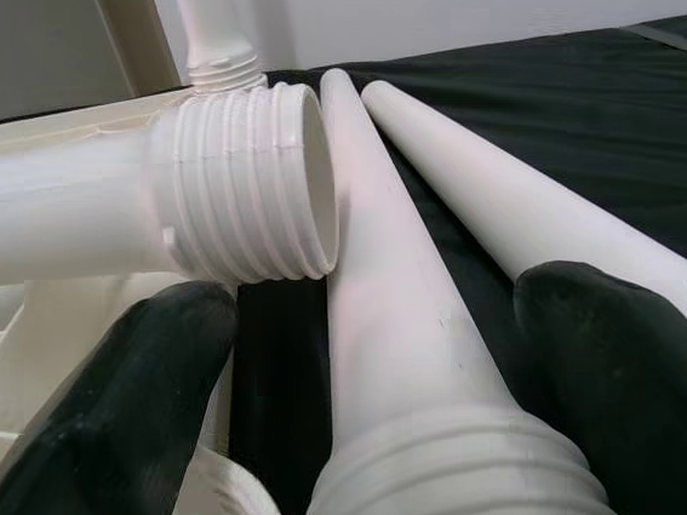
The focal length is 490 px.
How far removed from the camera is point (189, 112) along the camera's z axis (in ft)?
0.32

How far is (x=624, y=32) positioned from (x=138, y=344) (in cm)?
58.8

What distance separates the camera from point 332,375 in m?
0.11

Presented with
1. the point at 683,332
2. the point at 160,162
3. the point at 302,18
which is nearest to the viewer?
the point at 683,332

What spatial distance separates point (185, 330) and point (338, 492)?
1.35 inches

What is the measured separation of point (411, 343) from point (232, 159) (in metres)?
0.05

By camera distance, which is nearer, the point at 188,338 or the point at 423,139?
the point at 188,338

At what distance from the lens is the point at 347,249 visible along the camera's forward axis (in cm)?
13.4

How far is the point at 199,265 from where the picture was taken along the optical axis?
10.2cm

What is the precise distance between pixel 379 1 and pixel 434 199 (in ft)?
1.16

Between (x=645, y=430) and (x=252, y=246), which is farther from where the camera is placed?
(x=252, y=246)

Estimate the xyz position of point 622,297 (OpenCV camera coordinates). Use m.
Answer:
(0.041, 0.006, 0.073)

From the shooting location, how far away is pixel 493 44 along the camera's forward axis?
1.649 ft

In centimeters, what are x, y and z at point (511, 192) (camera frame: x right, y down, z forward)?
(5.7, -2.2, 16.9)

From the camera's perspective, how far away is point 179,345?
0.245 feet

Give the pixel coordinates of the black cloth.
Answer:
(577, 114)

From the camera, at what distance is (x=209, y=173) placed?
0.09 meters

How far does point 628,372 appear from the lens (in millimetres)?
69
